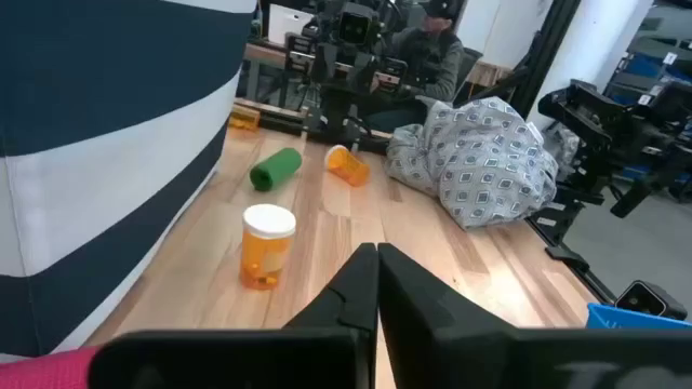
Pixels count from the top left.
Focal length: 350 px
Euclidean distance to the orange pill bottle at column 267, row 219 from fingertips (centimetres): 21.5
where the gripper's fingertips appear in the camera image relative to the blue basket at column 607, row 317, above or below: above
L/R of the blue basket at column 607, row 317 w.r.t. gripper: right
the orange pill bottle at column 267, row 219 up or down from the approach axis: down
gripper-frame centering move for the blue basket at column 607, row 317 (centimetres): right by 23.3, then down by 16.2
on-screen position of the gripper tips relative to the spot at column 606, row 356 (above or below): above
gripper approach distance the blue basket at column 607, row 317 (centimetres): 17.3
